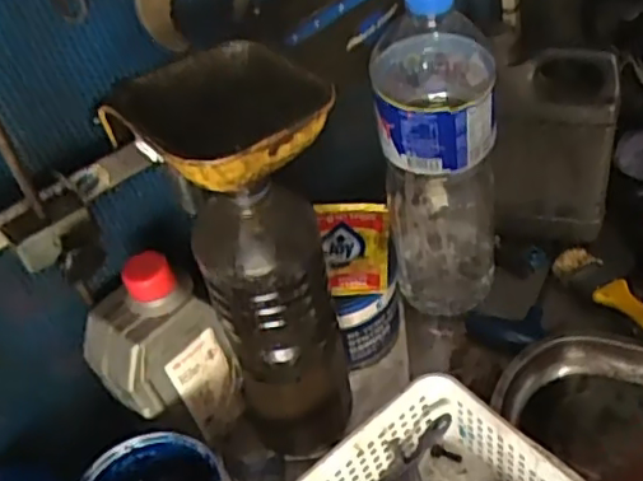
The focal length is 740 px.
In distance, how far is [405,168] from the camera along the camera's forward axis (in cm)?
52.8

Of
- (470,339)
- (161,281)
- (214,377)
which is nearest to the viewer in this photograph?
(161,281)

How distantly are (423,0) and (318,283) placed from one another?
0.622 feet

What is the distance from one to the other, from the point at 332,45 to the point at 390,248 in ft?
0.556

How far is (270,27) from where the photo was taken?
493mm

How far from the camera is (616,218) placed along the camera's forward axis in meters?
0.669

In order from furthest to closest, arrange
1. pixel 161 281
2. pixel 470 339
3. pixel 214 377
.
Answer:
pixel 470 339 > pixel 214 377 > pixel 161 281

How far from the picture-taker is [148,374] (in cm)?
52.1

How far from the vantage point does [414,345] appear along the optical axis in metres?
0.649

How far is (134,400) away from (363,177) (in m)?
0.292

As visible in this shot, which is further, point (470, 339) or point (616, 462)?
point (470, 339)

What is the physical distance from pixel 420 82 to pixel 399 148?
0.068 metres

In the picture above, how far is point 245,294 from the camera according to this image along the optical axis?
0.445 m

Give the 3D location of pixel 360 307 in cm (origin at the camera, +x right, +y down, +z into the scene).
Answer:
(3.3, 5.2, 57.4)

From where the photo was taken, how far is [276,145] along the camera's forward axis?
36.6 centimetres

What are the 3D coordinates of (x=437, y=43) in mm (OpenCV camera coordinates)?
(87, -145, 538)

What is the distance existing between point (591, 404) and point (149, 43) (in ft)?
1.377

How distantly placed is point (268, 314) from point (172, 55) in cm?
17.1

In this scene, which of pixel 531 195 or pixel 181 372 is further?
pixel 531 195

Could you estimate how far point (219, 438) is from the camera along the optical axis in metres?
0.615

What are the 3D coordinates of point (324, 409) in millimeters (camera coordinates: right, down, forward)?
(4, 124, 549)

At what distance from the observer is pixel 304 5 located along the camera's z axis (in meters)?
0.484
